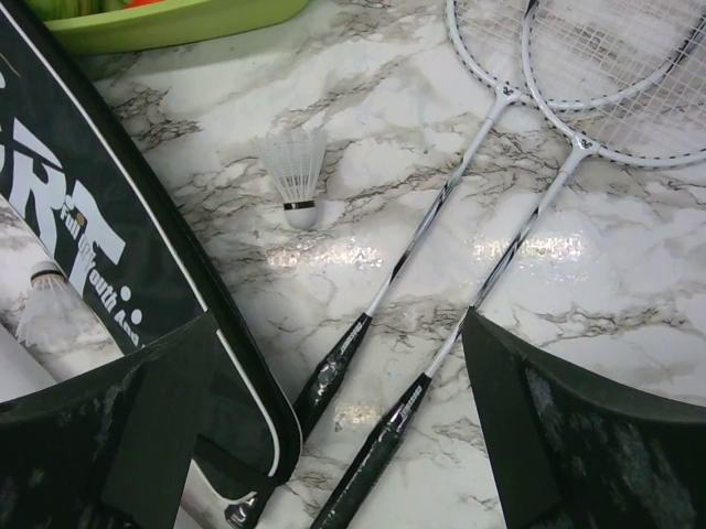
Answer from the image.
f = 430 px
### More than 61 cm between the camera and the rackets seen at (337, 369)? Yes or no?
No

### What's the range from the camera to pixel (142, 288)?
Maybe 35.0 cm.

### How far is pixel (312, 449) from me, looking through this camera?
It's 36.8 cm away.

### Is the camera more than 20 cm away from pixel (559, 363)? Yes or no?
No

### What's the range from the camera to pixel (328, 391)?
Looks like 34.6 cm.

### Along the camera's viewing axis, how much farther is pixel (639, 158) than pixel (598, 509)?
Approximately 24.9 cm.

